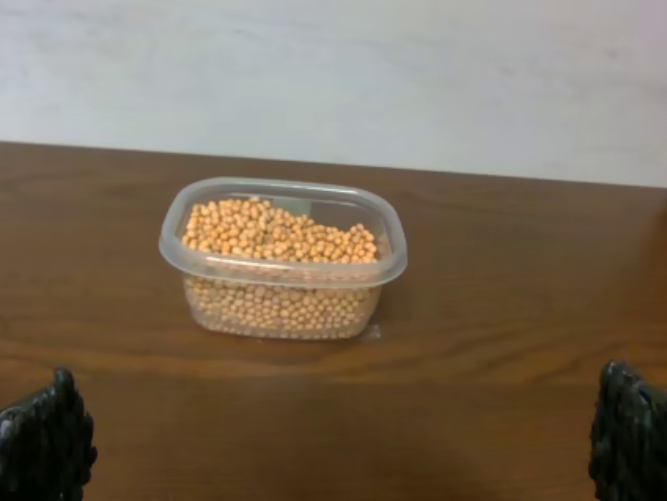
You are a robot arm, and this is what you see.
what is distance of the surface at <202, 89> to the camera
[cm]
56.0 cm

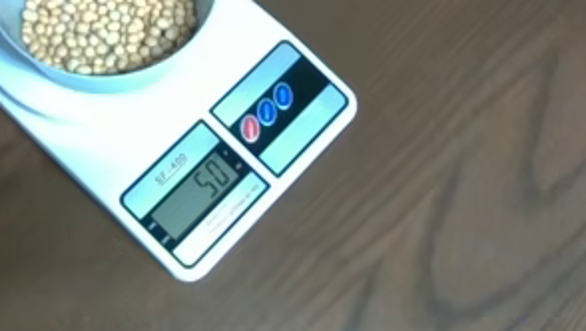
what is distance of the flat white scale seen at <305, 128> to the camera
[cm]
38.5 cm

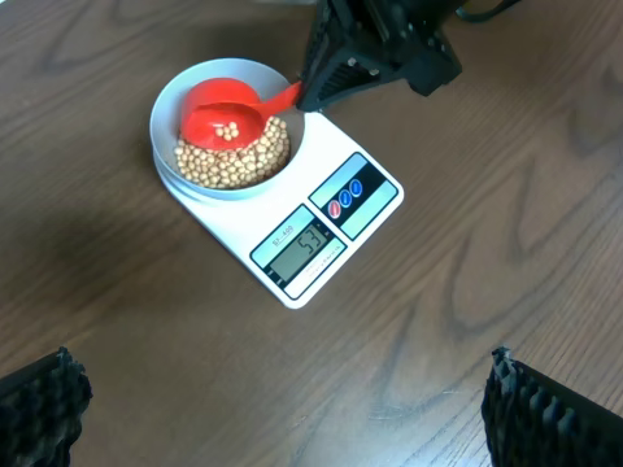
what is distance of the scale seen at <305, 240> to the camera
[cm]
36.3 cm

